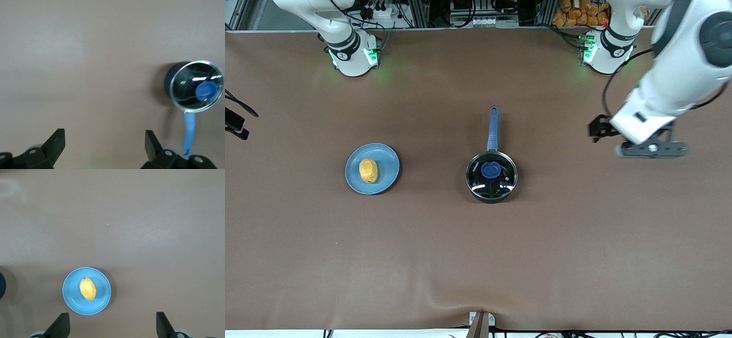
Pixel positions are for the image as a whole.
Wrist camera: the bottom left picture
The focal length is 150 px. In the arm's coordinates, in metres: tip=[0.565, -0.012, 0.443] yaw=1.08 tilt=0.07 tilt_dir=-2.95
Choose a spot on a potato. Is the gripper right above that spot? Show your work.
Potato: at (88, 288)
Spot straight below the gripper: (123, 268)
Gap right in the image ≈ -0.129 m
Gap up in the image ≈ -0.066 m
Image right, in the arm's axes = (cos(yaw), sin(yaw)) = (cos(1.08), sin(1.08)) = (0.471, 0.882)
Image up, in the arm's axes = (-sin(yaw), cos(yaw)) = (-0.882, 0.471)
Move = gap right · image right + gap up · image up = -0.129 · (0.471, 0.882) + (-0.066) · (-0.882, 0.471) = (-0.003, -0.145) m
New position = tip + move = (0.565, -0.012) + (-0.003, -0.145) = (0.562, -0.157) m
Distance to move = √((-0.003)² + (-0.145)²) = 0.145 m
Lined up (within 0.02 m)? 0.145 ≥ 0.02, so no
